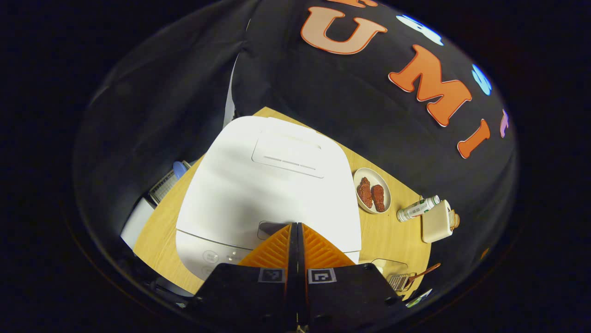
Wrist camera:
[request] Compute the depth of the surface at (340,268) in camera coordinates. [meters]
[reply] The surface at (340,268) sits about 0.07 meters away.
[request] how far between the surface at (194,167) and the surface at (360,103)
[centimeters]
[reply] It's about 65 centimeters.
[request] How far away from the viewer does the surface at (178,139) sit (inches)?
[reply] Somewhere near 23 inches.
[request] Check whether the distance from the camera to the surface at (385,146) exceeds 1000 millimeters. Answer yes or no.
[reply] no
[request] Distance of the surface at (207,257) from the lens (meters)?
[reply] Somewhere near 0.11 meters.
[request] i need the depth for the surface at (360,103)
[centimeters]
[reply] About 51 centimeters from the camera.
